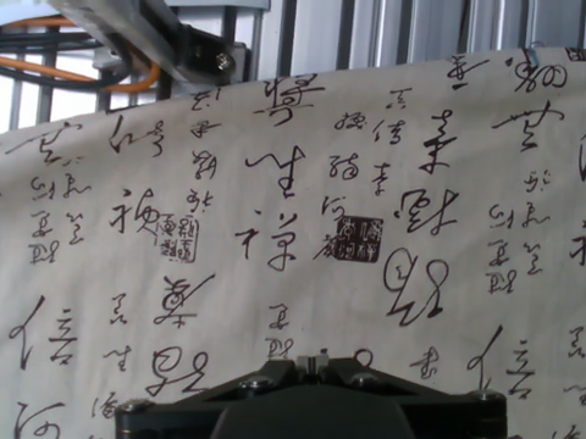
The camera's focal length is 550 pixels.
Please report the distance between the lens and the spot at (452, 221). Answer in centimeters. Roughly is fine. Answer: 36 centimetres
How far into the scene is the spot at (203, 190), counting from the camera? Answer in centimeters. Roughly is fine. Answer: 38 centimetres
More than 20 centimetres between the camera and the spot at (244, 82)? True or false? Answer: true
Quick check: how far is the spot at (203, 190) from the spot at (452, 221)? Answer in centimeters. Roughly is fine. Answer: 17 centimetres
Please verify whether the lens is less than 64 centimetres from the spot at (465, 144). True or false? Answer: true
